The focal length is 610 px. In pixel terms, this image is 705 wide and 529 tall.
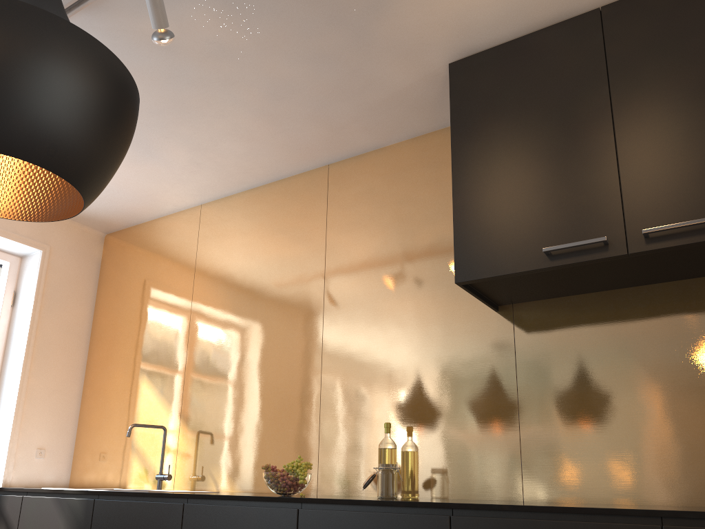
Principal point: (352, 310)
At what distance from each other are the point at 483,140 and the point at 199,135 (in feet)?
5.40

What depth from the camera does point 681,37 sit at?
2.21 meters

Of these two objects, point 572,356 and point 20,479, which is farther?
point 20,479

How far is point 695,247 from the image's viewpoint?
6.96 ft

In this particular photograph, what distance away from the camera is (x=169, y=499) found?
2742mm

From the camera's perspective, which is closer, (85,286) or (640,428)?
(640,428)

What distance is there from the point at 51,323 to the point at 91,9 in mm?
2473

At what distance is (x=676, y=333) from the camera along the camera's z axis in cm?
241

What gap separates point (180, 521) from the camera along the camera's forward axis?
8.69ft

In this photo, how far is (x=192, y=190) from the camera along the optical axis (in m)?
4.02

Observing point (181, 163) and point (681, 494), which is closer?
point (681, 494)

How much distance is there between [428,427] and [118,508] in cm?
151

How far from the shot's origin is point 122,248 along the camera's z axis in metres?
4.60

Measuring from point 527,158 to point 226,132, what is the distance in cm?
171

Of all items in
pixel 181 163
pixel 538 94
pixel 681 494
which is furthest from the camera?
pixel 181 163

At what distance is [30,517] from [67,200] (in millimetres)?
2659

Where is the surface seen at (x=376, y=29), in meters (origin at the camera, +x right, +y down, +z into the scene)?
(0.10, -1.18, 2.57)

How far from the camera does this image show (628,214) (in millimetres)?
2158

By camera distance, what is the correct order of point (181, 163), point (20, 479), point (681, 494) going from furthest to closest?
1. point (20, 479)
2. point (181, 163)
3. point (681, 494)

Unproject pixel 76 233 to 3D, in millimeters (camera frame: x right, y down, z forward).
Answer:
(-2067, -578, 4564)

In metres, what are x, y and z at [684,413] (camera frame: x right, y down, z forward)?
(1.27, 0.39, 2.33)

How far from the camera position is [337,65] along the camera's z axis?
280 centimetres

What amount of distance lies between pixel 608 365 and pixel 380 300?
3.88 feet
